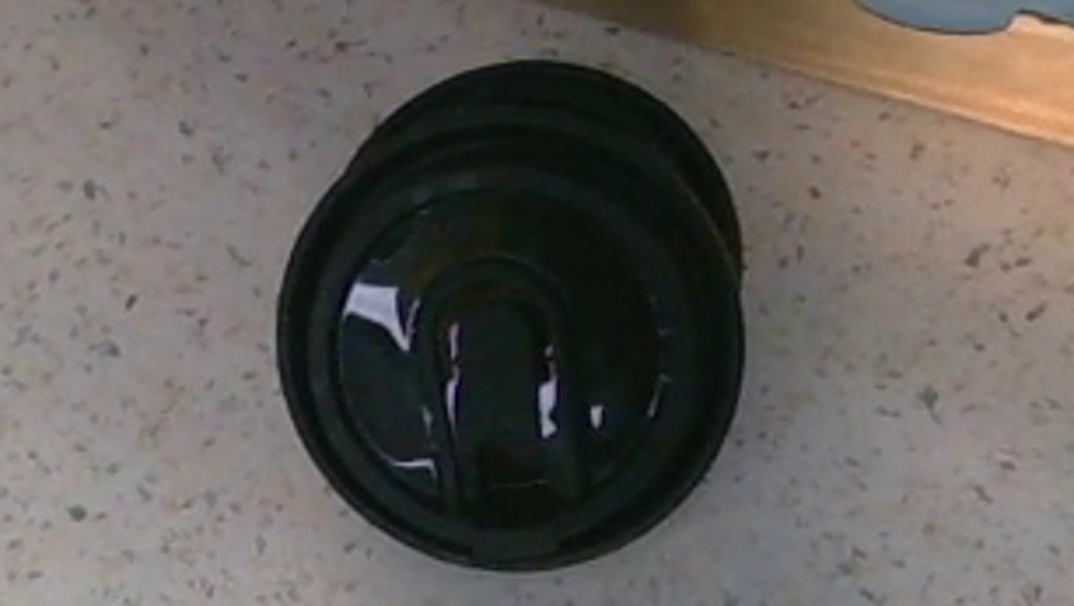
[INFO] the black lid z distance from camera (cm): 24.5
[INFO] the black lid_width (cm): 8.6
